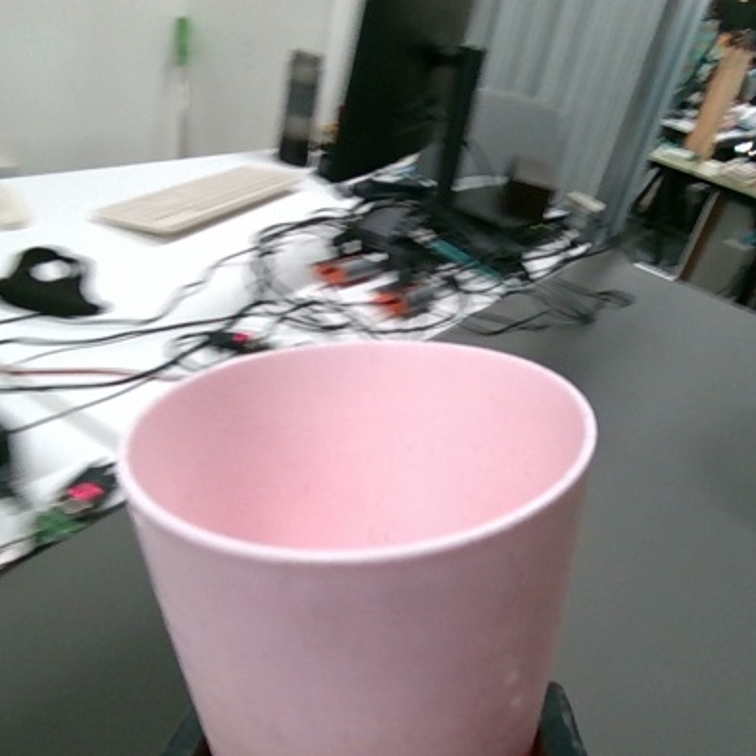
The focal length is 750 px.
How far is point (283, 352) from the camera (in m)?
0.132
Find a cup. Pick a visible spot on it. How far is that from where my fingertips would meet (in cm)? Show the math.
Where the fingertips would meet: pixel (384, 751), depth ≈ 16.4 cm
Cup: pixel (354, 510), depth ≈ 14.6 cm
Forward = object depth − fingertip depth = 14.6 − 16.4 = -1.8 cm
Right of the fingertips ≈ -0.5 cm
Down from the fingertips ≈ -5.4 cm
Distance = √(forward² + right² + down²) = √((-1.8)² + (-0.5)² + (-5.4)²) = 5.7 cm
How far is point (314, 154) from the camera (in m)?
1.539
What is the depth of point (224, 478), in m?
0.126
